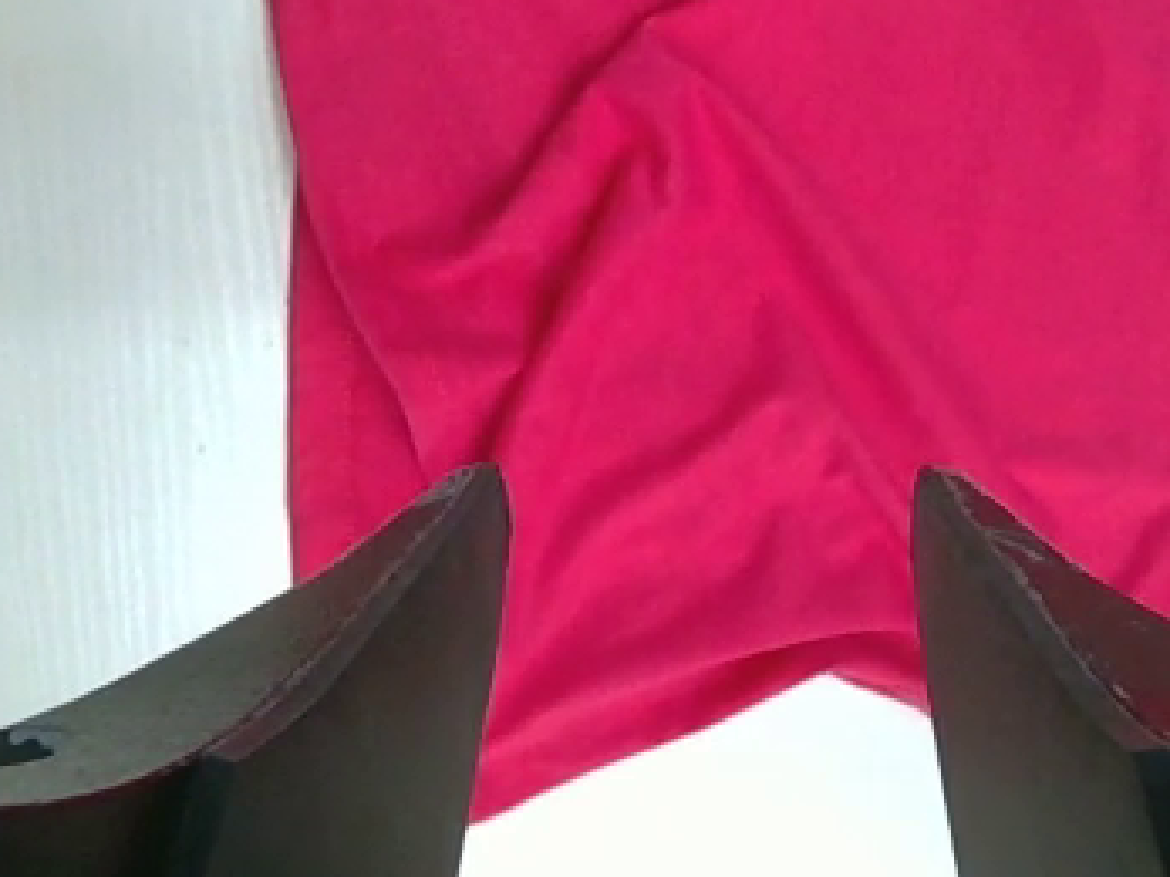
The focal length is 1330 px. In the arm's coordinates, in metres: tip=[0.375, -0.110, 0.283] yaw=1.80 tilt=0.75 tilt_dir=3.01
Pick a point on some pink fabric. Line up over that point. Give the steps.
Pink fabric: at (1121, 86)
Going straight down, the gripper lands at: (438, 238)
Error right in the image ≈ 0.232 m
Error up in the image ≈ 0.044 m
Image right, in the arm's axes = (cos(yaw), sin(yaw)) = (cos(1.80), sin(1.80)) = (-0.227, 0.974)
Image up, in the arm's axes = (-sin(yaw), cos(yaw)) = (-0.974, -0.227)
Move = error right * image right + error up * image up = 0.232 * (-0.227, 0.974) + 0.044 * (-0.974, -0.227) = (-0.096, 0.216) m
Target = tip + move = (0.375, -0.110) + (-0.096, 0.216) = (0.279, 0.106) m
Length of the move = sqrt((-0.096)^2 + 0.216^2) = 0.236 m
Lined up before moving (within 0.02 m)? 0.236 >= 0.02, so no
